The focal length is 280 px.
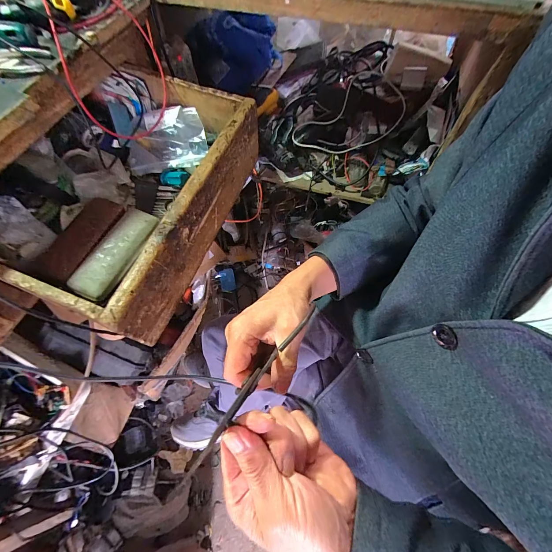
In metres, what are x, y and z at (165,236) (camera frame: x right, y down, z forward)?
(-0.134, -0.048, 0.342)

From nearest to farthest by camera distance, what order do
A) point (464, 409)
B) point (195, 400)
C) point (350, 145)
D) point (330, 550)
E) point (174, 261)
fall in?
point (330, 550), point (464, 409), point (174, 261), point (350, 145), point (195, 400)

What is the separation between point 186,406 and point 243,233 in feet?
2.026

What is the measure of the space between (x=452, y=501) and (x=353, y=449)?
14.4cm

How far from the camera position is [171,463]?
82.4cm

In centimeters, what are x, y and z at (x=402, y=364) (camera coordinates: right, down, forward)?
(12.0, 8.3, 26.5)

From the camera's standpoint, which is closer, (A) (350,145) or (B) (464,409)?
(B) (464,409)

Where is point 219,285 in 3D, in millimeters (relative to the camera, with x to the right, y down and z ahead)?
(-217, 36, 1077)

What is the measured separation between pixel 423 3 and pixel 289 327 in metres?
0.462

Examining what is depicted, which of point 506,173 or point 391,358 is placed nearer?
point 506,173

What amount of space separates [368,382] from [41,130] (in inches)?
21.72

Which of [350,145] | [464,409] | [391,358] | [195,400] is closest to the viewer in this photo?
[464,409]

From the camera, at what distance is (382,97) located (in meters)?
0.693

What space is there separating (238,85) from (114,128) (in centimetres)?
45.0

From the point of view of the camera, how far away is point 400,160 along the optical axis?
705mm

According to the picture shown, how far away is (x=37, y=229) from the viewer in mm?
401

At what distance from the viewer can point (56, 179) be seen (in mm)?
429

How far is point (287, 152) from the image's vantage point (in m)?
0.725

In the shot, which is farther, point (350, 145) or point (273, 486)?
point (350, 145)

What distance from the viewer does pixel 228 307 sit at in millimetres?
1046

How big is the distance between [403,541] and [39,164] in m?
0.604

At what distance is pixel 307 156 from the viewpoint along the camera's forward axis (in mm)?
788

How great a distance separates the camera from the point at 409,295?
0.278m
